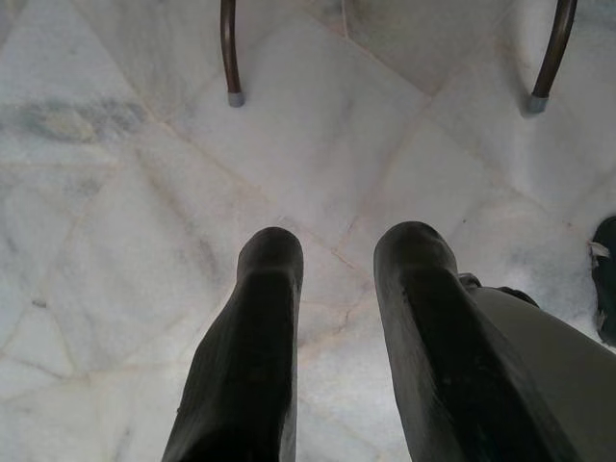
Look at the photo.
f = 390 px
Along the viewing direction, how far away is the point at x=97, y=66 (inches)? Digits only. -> 22.4
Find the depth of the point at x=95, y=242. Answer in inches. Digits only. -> 23.3
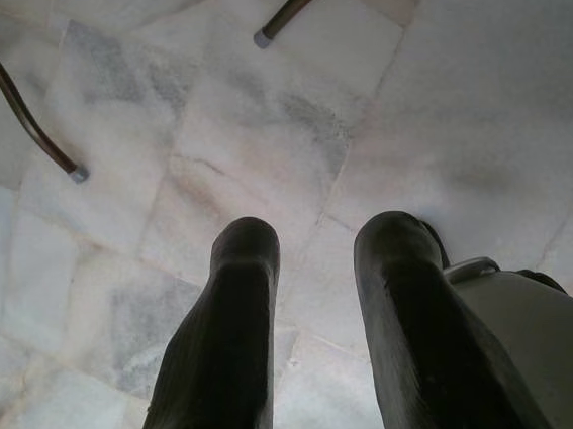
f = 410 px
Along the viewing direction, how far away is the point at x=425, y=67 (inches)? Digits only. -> 20.7
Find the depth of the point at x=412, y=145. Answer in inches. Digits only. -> 21.2
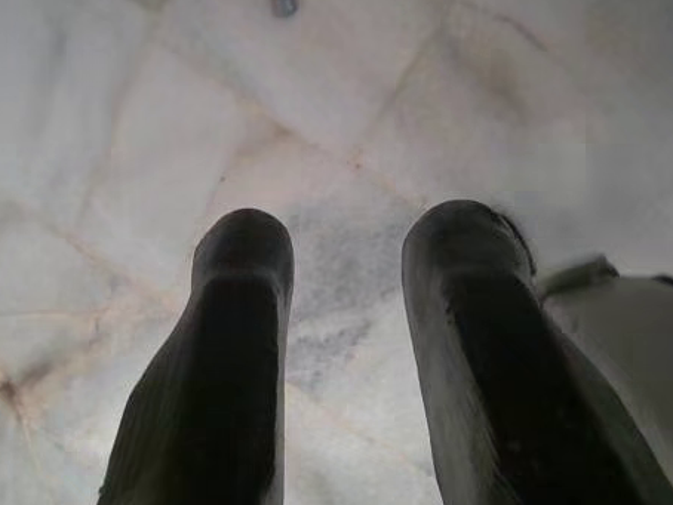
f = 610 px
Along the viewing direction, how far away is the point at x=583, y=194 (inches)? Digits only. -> 21.4
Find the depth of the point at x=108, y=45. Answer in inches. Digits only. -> 22.6
